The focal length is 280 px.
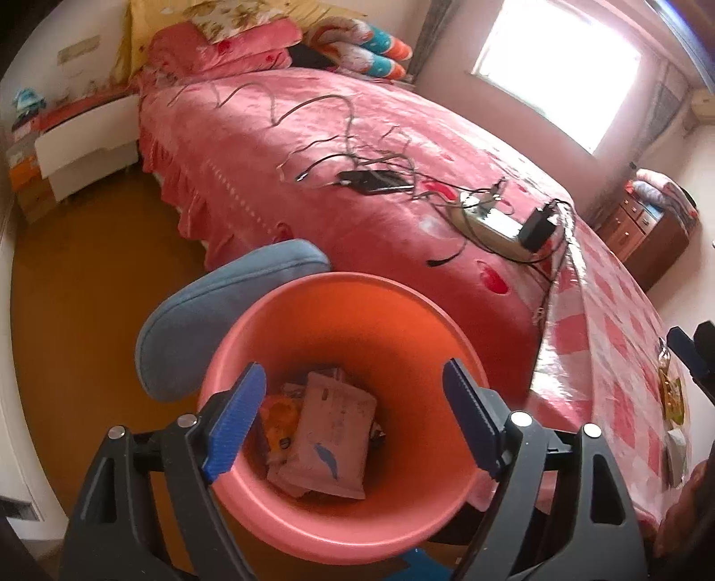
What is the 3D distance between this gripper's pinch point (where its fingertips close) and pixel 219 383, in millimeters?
82

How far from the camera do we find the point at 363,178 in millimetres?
412

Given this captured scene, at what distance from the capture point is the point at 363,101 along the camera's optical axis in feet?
2.82

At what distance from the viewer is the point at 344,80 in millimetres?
1118

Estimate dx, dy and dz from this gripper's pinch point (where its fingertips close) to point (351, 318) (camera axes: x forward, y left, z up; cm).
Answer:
(13.1, 0.2, 0.9)

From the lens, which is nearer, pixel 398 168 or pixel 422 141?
pixel 398 168

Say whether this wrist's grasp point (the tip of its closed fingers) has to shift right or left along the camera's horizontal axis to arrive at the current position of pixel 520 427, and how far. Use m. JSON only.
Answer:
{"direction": "right", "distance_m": 0.050}

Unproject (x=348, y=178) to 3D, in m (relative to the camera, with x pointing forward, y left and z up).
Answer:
(0.399, 0.009, 0.174)

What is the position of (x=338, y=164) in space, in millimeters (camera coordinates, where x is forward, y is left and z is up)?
(428, 25, 215)

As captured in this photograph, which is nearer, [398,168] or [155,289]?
[398,168]

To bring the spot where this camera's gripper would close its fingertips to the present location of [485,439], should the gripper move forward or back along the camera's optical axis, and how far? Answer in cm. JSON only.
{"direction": "back", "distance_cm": 6.1}

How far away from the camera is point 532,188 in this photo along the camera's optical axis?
76.4 cm

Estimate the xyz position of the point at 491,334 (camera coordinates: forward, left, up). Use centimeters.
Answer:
(28.5, -15.9, -4.9)

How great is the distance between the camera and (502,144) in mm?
1292

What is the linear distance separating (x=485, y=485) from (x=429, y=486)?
57 millimetres

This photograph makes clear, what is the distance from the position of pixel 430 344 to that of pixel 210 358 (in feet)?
0.67

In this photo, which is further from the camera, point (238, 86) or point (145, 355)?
point (238, 86)

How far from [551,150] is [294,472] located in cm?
289.3

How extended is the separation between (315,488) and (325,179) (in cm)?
40.4

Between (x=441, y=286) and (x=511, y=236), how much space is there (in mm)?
204

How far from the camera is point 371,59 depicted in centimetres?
133.6

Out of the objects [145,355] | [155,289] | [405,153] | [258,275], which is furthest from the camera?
[155,289]

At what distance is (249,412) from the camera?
9.1 centimetres

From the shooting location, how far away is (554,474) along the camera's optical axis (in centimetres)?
11.2

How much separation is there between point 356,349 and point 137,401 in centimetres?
61.7

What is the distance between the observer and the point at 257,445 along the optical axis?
0.804ft

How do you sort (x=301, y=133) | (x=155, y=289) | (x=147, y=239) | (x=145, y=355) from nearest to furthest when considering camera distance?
(x=145, y=355) → (x=301, y=133) → (x=155, y=289) → (x=147, y=239)
